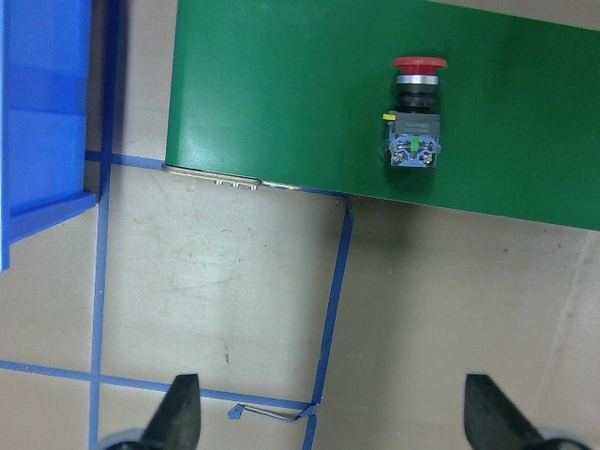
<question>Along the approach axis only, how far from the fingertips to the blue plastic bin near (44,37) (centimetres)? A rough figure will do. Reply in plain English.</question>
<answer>The blue plastic bin lies ahead of the gripper tips, along the gripper axis, by 18 cm.</answer>
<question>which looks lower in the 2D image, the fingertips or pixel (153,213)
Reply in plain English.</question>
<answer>In the 2D image, the fingertips appear lower than pixel (153,213).</answer>
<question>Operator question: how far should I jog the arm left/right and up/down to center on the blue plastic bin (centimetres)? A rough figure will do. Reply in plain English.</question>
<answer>The horizontal and vertical correction to target the blue plastic bin is 20 cm to the left and 18 cm up.</answer>
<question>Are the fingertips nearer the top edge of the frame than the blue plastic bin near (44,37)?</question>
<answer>No.</answer>
